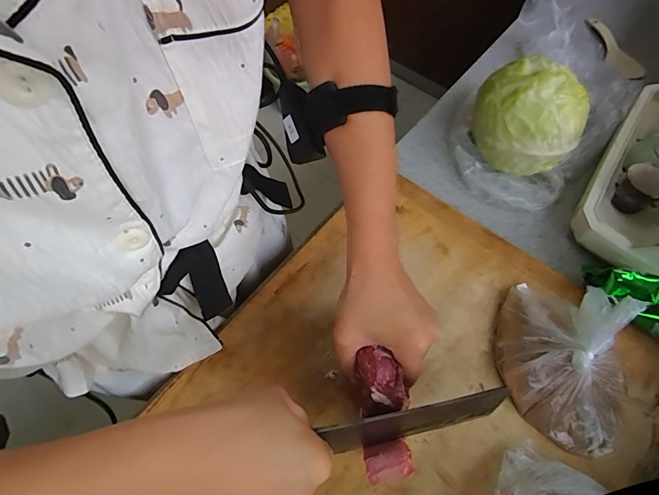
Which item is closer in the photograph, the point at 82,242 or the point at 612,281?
the point at 82,242

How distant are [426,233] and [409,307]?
0.698ft

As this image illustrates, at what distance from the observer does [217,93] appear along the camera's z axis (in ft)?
0.786

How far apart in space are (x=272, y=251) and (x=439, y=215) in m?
0.245

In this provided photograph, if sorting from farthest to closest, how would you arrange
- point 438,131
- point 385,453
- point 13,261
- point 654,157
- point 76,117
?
point 438,131, point 654,157, point 385,453, point 13,261, point 76,117

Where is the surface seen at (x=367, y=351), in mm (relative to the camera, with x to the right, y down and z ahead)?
(34, 90, 330)

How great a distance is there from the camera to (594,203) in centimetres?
47.5

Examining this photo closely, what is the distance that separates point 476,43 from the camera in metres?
1.298

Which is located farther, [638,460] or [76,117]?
[638,460]

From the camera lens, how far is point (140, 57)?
0.205 metres

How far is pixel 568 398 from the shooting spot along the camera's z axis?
377 mm

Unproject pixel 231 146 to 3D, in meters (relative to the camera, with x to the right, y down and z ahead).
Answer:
(-0.064, -0.067, 0.264)

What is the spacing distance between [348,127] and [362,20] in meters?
0.085

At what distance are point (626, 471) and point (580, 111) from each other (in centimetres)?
42.5

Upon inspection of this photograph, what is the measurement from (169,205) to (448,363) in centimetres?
33.2

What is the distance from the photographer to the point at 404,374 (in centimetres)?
32.2

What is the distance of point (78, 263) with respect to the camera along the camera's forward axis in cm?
21.5

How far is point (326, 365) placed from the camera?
433 mm

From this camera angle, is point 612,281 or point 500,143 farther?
point 500,143

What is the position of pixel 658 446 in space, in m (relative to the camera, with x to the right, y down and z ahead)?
(0.346, 0.210, 0.368)

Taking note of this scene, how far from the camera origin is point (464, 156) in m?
0.555

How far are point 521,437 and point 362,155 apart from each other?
1.079 ft

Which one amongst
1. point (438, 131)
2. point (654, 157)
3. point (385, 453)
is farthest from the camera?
point (438, 131)
